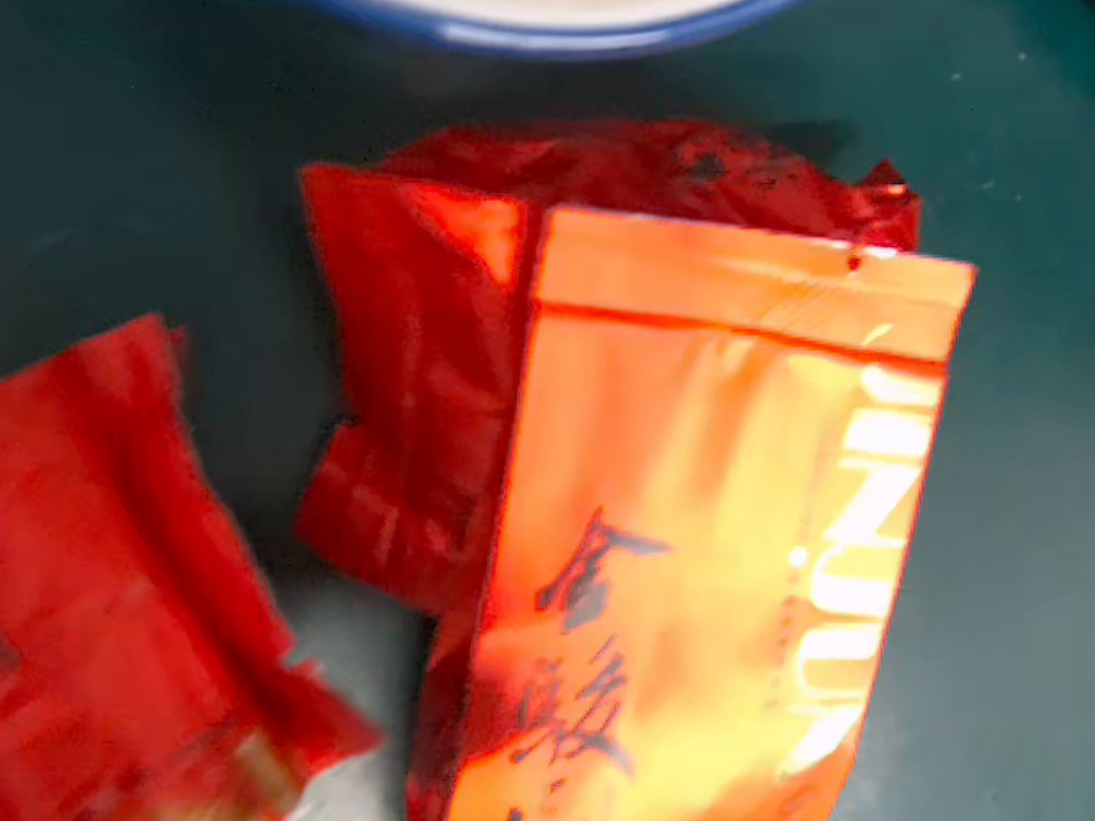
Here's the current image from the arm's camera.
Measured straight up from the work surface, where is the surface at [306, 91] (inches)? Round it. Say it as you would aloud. Zero inches
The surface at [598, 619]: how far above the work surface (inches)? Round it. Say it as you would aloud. One inch
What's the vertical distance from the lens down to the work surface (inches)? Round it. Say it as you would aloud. Five inches
